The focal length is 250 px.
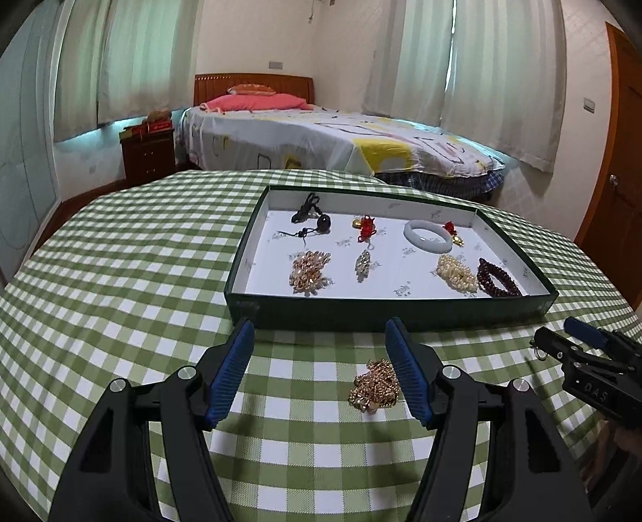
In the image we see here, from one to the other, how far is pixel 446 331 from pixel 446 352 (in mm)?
23

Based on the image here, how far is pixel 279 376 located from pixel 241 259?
99 mm

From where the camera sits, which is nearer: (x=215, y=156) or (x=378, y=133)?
(x=378, y=133)

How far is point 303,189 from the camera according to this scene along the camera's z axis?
33.5cm

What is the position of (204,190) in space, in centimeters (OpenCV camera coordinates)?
(-20.2, -12.1, 39.5)

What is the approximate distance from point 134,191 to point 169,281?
327 mm

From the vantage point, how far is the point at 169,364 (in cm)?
14.3

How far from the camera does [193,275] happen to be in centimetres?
22.0

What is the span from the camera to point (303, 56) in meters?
2.219

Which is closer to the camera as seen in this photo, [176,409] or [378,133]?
[176,409]

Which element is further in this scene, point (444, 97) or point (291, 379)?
point (444, 97)

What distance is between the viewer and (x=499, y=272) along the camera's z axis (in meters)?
0.256

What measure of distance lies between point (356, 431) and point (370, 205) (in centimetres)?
29.0

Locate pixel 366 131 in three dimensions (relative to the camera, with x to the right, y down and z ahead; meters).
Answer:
(0.156, -0.446, 0.782)

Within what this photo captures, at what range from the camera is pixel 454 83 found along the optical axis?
1.308m

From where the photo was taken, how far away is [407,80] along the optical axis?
1.557m

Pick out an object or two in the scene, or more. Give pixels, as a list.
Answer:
- gold chain (376, 387)

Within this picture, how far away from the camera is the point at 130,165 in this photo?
4.811ft
